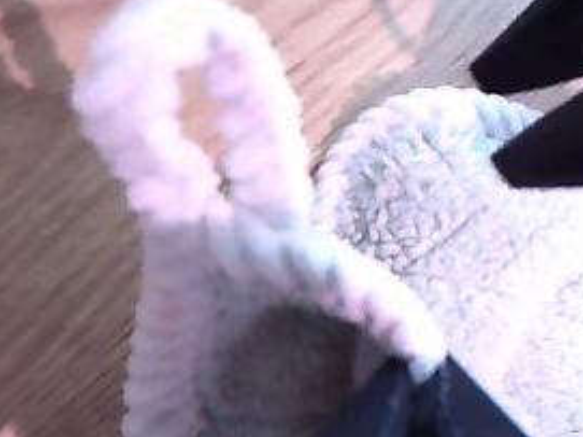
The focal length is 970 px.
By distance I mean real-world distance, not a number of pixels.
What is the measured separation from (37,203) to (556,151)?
0.107m

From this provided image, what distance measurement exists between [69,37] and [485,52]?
98 millimetres

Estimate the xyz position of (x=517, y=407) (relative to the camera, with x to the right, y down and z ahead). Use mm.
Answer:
(56, 47, 239)

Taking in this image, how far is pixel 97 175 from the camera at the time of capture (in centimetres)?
20.4

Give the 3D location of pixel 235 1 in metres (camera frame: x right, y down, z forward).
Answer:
(-0.013, -0.050, 0.224)

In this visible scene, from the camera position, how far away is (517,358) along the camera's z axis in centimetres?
24.0

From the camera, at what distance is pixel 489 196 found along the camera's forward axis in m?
0.234

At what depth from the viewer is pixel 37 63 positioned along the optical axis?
200 mm

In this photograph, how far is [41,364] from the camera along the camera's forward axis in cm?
19.6

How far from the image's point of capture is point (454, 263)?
229mm

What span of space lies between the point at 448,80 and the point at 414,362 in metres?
0.141

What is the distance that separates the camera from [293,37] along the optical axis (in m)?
0.230

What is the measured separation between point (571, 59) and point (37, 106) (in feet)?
0.411

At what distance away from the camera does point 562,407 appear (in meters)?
0.248

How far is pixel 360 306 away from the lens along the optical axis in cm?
12.5

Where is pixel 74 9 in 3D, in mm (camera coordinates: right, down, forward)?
(-45, -43, 205)
